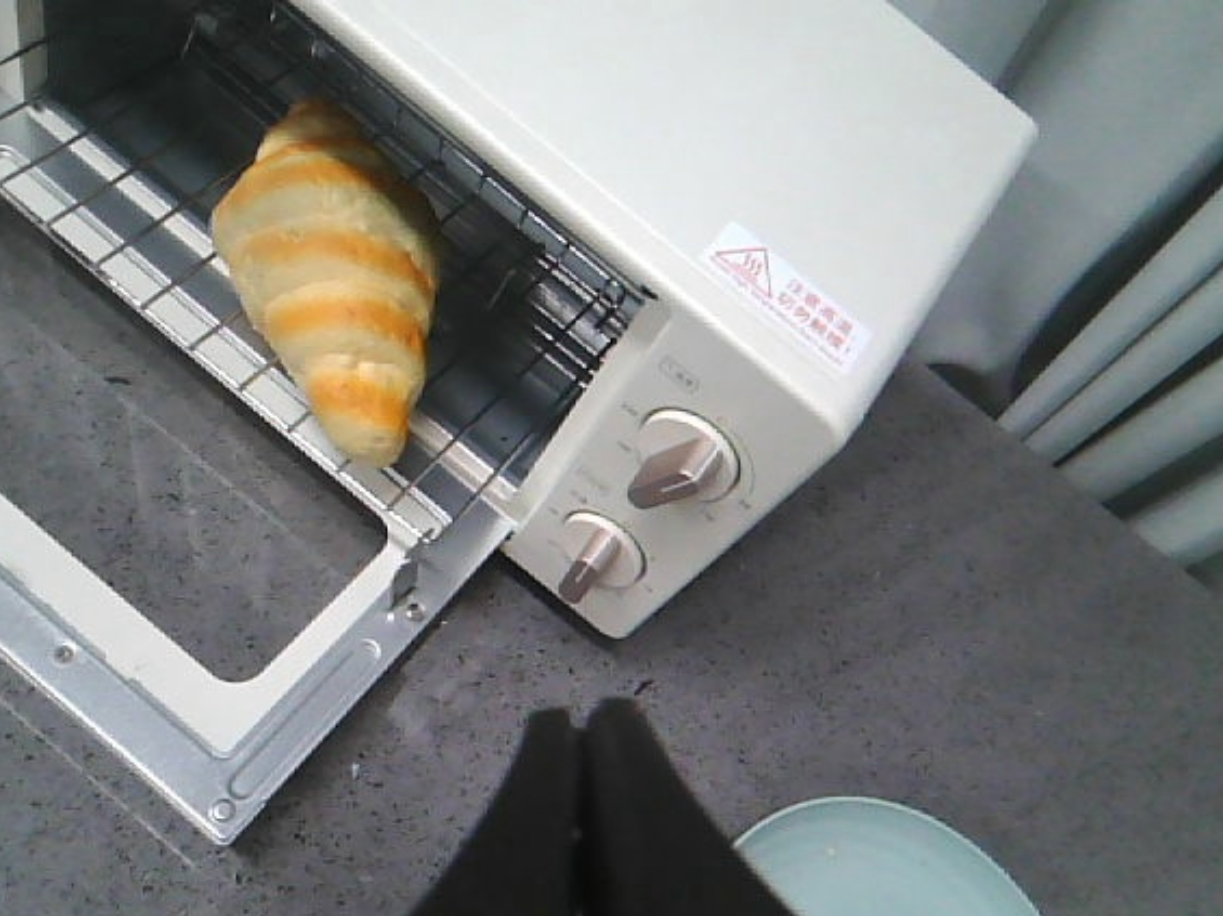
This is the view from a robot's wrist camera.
Left/right direction to push the pale green plate at x=892, y=886 to the bread: left.
Vertical direction in the photo, the pale green plate at x=892, y=886 to the bread: up.
